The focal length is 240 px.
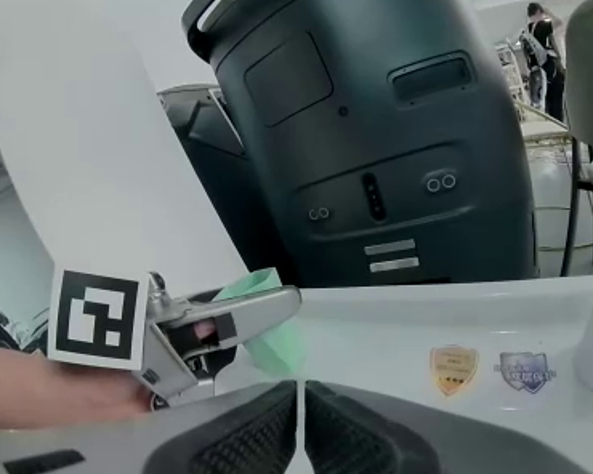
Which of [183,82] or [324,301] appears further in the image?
[183,82]

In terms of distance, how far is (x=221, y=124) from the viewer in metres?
0.770

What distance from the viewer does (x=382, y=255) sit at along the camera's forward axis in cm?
45.7

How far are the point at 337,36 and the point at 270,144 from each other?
22.8 centimetres

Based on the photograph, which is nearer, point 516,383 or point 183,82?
point 516,383

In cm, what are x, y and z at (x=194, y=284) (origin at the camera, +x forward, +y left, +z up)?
(34.4, 15.3, -6.9)

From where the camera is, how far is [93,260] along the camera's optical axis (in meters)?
0.242

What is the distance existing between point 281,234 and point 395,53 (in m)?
0.420

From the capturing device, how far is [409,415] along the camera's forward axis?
2.41 inches

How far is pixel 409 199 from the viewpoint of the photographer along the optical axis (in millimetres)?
390

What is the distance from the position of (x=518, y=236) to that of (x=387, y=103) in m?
0.327

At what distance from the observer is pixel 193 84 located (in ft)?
2.448

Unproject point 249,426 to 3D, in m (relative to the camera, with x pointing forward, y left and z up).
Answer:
(0.062, 0.015, -0.059)

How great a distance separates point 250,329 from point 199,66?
1.008 m

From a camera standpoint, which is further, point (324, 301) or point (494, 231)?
point (494, 231)

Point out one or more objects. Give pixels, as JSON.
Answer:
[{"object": "cup", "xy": [252, 287]}]

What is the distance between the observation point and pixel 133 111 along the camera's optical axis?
30.2cm

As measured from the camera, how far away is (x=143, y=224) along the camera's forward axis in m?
0.298
